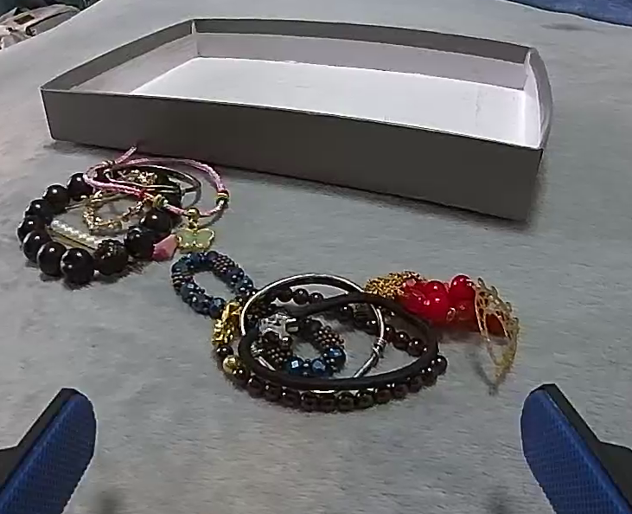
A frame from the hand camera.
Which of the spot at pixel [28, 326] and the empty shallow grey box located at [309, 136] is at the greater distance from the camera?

The empty shallow grey box located at [309, 136].

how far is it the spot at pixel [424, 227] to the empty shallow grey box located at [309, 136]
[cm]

6.8 cm.

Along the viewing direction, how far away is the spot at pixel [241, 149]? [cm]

26.3 cm.

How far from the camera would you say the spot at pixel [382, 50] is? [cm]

39.1 cm.

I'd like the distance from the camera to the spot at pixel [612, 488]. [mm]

71 mm.

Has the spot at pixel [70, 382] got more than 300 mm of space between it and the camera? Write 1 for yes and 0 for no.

0

